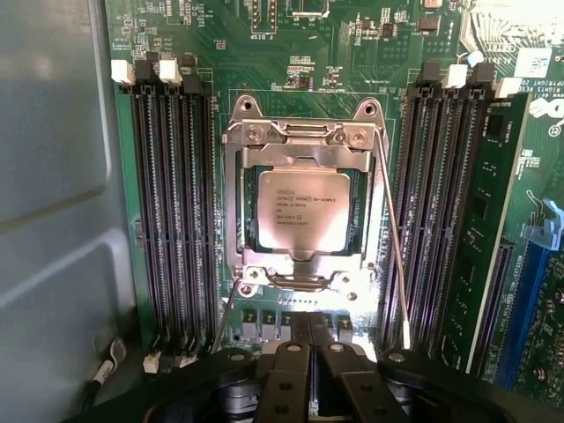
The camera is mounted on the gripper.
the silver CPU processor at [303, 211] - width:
1.7 in.
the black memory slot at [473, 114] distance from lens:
6.0 in.
